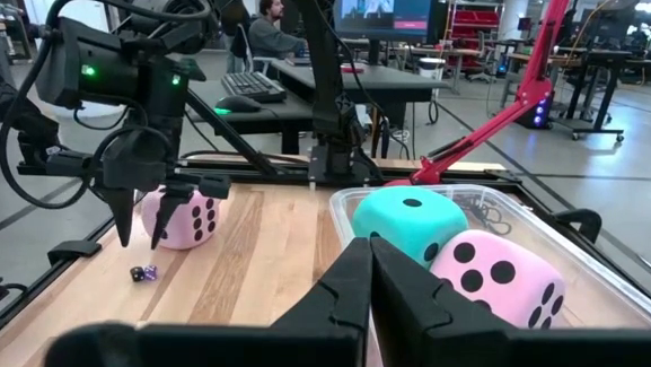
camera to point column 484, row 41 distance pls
514.7 cm
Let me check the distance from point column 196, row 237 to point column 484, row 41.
562.4 cm
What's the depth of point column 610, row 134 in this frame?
430.3 cm
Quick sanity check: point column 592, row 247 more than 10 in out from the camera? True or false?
true
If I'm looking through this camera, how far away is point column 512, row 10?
500.6 cm
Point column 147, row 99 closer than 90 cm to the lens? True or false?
true
